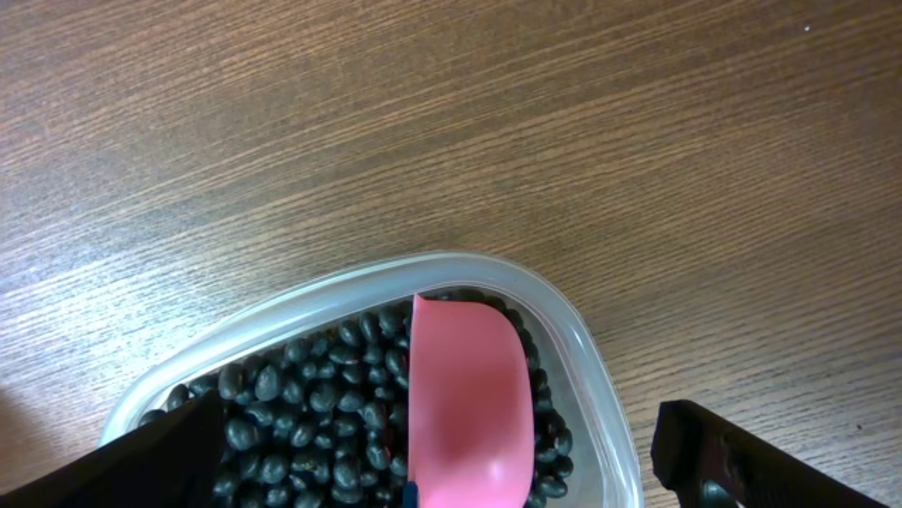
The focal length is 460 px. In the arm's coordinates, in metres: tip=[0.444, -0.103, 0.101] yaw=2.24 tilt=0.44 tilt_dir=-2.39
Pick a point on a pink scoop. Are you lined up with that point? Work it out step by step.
Pink scoop: pixel (471, 400)
Going straight down, the gripper lands at: (451, 375)
Error right in the image ≈ 0.006 m
Error up in the image ≈ -0.007 m
Image right, in the arm's axes = (cos(yaw), sin(yaw)) = (cos(2.24), sin(2.24)) = (-0.620, 0.784)
Image up, in the arm's axes = (-sin(yaw), cos(yaw)) = (-0.784, -0.620)
Move = error right × image right + error up × image up = 0.006 × (-0.620, 0.784) + (-0.007) × (-0.784, -0.620) = (0.002, 0.009) m
Target = tip + move = (0.444, -0.103) + (0.002, 0.009) = (0.446, -0.094) m
Length of the move = √(0.002² + 0.009²) = 0.009 m
Lined up (within 0.02 m)? 0.009 < 0.02, so yes
